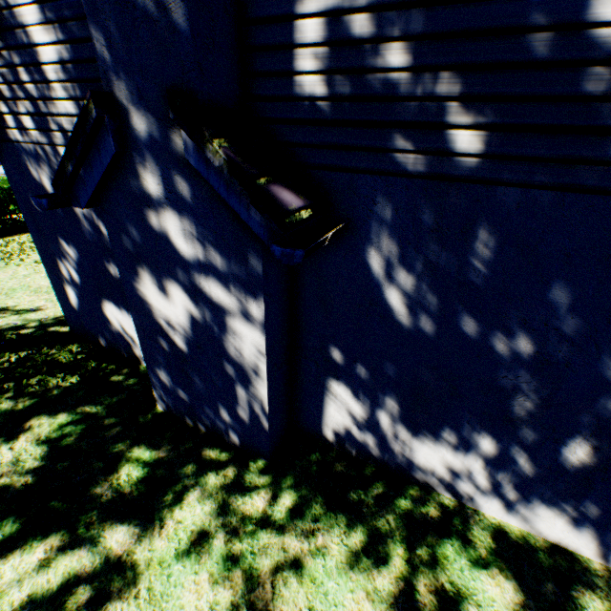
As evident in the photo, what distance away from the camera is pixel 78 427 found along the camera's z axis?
14.4ft

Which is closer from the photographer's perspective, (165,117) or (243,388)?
(165,117)

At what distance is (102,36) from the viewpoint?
2336mm

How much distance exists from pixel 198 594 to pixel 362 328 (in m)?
2.95

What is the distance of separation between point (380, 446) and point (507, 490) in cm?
137

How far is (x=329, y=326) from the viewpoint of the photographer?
11.0 feet

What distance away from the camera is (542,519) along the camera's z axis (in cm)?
326

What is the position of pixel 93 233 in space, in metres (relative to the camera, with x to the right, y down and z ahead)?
(-3.12, -1.06, 4.49)

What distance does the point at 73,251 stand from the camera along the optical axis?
493 cm

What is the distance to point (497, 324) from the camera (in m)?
2.58

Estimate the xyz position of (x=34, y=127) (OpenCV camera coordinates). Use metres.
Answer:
(-3.56, -2.34, 4.02)

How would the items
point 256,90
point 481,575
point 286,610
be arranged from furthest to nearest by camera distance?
1. point 481,575
2. point 286,610
3. point 256,90

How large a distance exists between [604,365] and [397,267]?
1739 mm

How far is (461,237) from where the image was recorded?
2.41 meters

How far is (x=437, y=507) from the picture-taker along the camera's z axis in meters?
3.60

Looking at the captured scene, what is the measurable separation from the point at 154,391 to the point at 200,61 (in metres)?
4.12

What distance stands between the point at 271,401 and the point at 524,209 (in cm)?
299

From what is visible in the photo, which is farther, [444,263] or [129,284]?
[129,284]

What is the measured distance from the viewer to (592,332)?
7.59 feet

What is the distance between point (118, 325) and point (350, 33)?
529cm

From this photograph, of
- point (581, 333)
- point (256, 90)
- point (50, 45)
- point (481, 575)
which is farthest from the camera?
point (50, 45)

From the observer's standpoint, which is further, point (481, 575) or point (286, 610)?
point (481, 575)

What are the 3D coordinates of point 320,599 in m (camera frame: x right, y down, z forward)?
(0.14, 2.75, 2.86)
